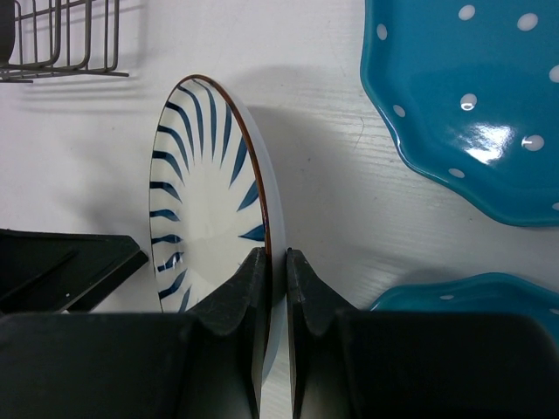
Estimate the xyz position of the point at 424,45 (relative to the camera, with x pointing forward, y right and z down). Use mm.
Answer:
(183, 80, -87)

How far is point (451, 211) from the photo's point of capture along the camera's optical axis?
0.622 feet

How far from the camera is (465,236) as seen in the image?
0.187m

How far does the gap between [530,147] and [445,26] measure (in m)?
0.075

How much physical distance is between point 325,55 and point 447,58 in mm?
75

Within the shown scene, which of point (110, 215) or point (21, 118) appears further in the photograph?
point (21, 118)

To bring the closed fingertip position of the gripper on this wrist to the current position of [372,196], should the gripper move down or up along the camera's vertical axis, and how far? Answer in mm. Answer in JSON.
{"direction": "up", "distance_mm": 28}

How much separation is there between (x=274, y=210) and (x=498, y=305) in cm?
12.4

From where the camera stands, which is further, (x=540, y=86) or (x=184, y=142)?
(x=184, y=142)

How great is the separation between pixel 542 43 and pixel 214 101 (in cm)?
17.1

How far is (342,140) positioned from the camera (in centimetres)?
21.8

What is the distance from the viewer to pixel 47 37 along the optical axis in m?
0.378

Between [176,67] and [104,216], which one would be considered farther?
[104,216]

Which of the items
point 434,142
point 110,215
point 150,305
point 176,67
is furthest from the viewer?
point 110,215

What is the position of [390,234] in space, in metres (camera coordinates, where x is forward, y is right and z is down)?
(0.207, 0.069, 0.016)

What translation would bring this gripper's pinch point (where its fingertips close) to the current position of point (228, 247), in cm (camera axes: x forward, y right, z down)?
(8.9, -3.3, 0.6)

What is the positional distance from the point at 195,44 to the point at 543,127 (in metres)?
0.242

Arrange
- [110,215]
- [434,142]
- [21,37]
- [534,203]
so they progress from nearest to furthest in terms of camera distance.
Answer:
1. [534,203]
2. [434,142]
3. [110,215]
4. [21,37]

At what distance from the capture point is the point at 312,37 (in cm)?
22.4

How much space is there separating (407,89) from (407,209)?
0.067 m

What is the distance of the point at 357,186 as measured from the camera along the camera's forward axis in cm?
21.5

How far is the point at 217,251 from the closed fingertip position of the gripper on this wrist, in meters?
0.107

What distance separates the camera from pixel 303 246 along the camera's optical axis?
9.34 inches

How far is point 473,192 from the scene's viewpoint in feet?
0.542

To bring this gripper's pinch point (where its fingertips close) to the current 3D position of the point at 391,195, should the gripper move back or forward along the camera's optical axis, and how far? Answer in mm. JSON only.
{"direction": "forward", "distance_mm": 56}

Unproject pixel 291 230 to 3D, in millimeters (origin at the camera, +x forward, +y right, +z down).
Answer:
(242, 10, 15)

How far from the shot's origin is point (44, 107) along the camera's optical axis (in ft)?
1.288
